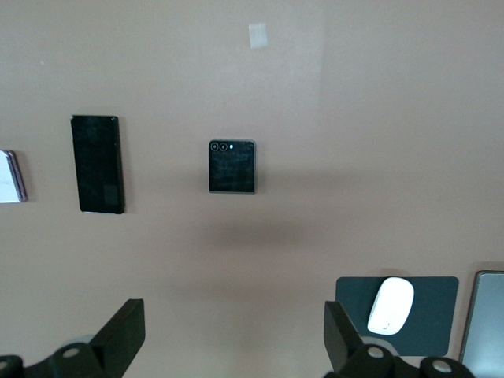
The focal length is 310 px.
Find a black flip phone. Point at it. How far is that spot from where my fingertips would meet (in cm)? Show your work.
Where the fingertips would meet: at (235, 307), depth ≈ 16.4 cm
Black flip phone: at (97, 146), depth ≈ 47.4 cm
Forward = object depth − fingertip depth = 47.4 − 16.4 = 31.0 cm
Right of the fingertips ≈ -23.5 cm
Down from the fingertips ≈ -13.5 cm
Straight-line distance = √(forward² + right² + down²) = √(31.0² + (-23.5)² + (-13.5)²) = 41.2 cm
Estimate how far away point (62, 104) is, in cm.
46.4
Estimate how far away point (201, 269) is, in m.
0.531
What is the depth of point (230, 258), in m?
0.523
